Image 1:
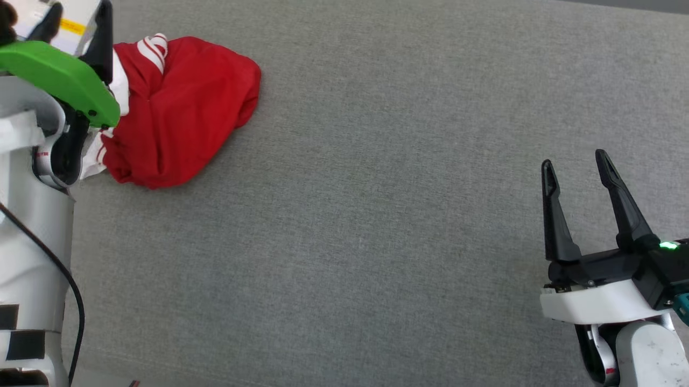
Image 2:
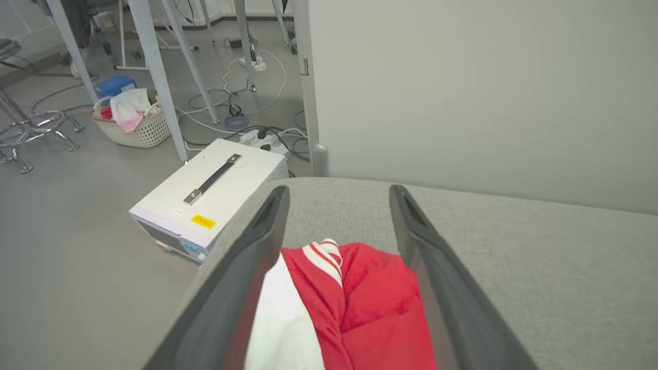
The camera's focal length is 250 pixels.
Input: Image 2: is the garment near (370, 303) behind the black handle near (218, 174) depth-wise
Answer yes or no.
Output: No.
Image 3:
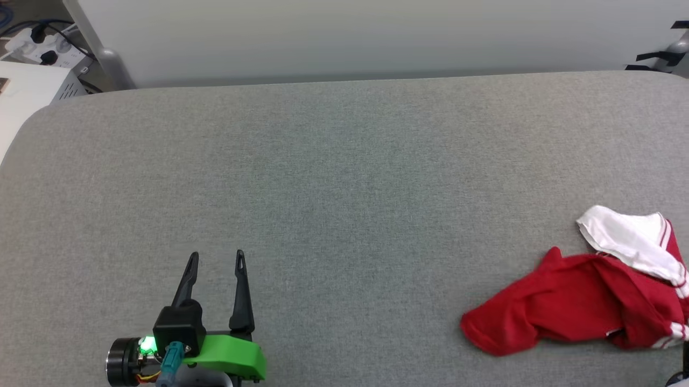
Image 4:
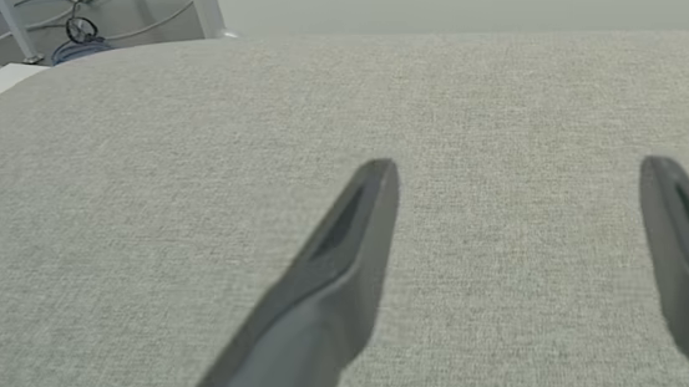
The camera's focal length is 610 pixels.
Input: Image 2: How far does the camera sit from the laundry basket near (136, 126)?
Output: 0.98 m.
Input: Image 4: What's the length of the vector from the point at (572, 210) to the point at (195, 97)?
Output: 0.24 m.
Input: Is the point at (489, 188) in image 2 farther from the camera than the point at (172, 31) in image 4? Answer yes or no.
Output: No.
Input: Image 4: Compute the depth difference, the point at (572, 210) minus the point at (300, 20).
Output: -0.47 m.
